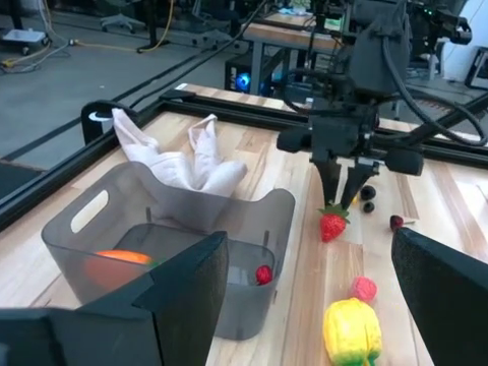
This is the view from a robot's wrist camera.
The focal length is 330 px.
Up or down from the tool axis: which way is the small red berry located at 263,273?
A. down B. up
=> A.
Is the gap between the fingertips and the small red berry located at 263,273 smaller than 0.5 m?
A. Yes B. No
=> A.
